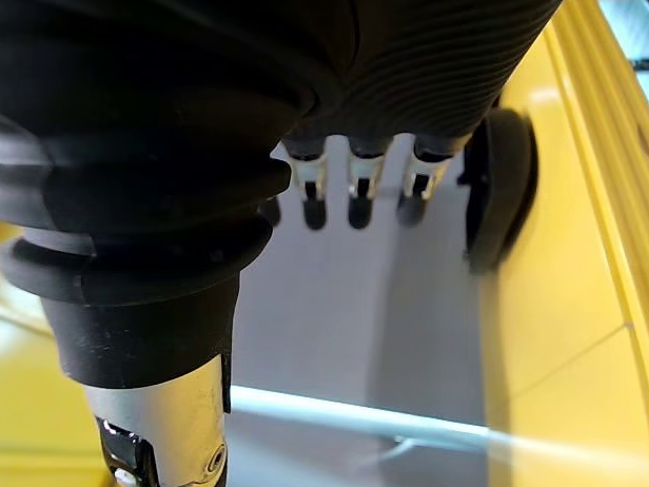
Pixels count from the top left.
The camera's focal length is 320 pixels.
<question>Let me know the depth of point (508, 31). Answer in cm. Roughly is fine.</question>
<answer>7 centimetres.</answer>
<question>What distance is there between point (376, 155) and point (247, 217) (cm)? Roughly is fine.</question>
<answer>8 centimetres.</answer>
<question>distance from camera to point (109, 447) (cm)? Roughly is fine.</question>
<answer>8 centimetres.</answer>
<question>I want to know how far point (121, 367) is from point (213, 415). Answer in cm. Roughly is fine.</question>
<answer>3 centimetres.</answer>
<question>Estimate depth: point (213, 415). Answer in cm. Roughly is fine.</question>
<answer>9 centimetres.</answer>
